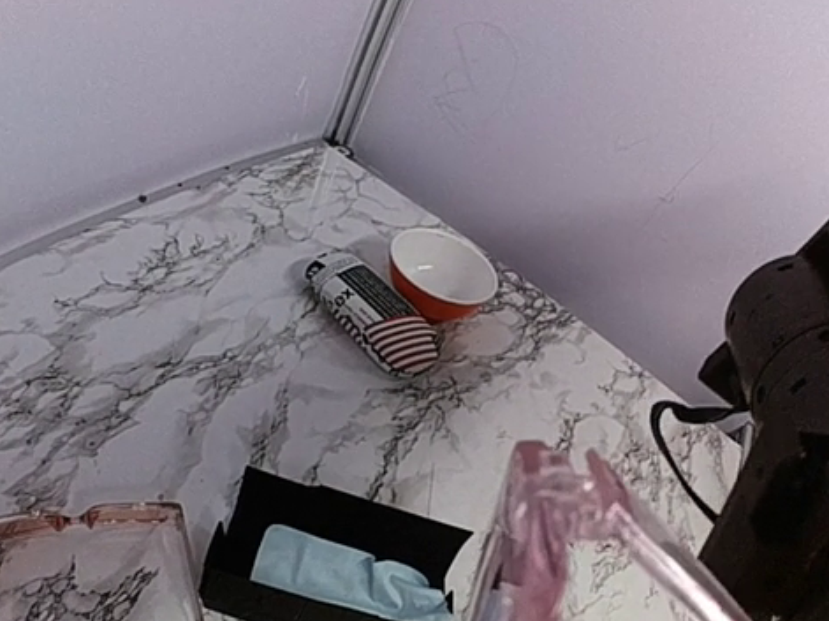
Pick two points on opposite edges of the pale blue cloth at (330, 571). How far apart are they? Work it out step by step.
Physical span ≈ 13.3 cm
Edges: (259, 550), (448, 607)
Span in pixels = sqrt((448 - 259)^2 + (607 - 550)^2) = 197 px
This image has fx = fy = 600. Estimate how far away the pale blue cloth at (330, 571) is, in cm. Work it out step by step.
Depth = focal length * physical span / span in pixels = 600 * 13.3 / 197 = 40.5 cm
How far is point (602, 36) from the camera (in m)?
0.610
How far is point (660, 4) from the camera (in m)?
0.557
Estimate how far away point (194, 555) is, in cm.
36.2
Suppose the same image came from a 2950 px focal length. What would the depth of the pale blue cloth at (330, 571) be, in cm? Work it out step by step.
Depth = focal length * physical span / span in pixels = 2950 * 13.3 / 197 = 199.2 cm
